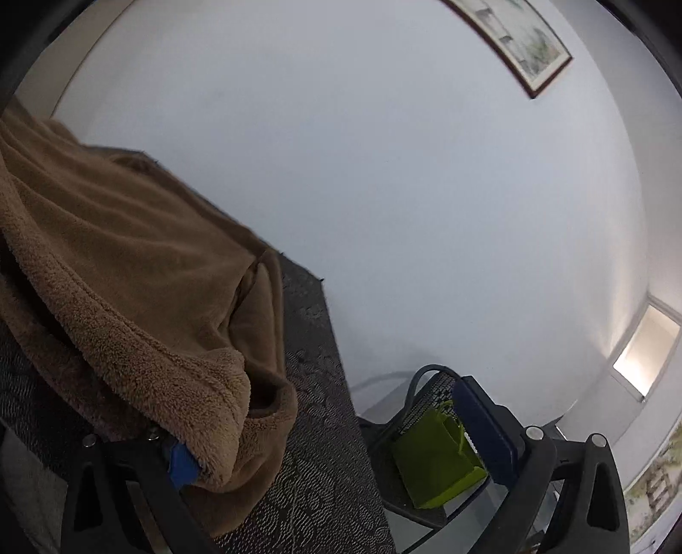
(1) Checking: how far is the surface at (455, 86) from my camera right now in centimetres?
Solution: 69.1 cm
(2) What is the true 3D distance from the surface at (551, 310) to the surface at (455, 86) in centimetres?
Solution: 124.1 cm
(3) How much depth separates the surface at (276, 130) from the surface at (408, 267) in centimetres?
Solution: 21.7 cm
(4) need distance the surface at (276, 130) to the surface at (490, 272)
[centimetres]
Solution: 96.0 cm
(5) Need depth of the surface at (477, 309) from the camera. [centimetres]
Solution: 101.7 cm
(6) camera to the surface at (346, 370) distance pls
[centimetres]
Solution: 101.8 cm
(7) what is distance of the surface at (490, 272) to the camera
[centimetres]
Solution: 96.9 cm
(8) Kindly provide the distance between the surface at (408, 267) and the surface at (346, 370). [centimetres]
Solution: 47.8 cm
